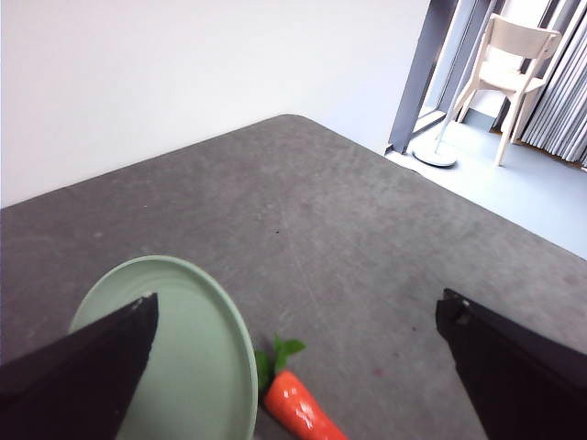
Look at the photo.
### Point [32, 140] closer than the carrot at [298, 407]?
no

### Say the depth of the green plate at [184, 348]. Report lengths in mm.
360 mm

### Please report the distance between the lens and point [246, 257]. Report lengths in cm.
59.5 cm

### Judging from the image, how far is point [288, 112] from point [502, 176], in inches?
85.8 in

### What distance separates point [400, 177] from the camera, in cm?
84.8 cm

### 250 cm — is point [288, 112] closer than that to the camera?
yes

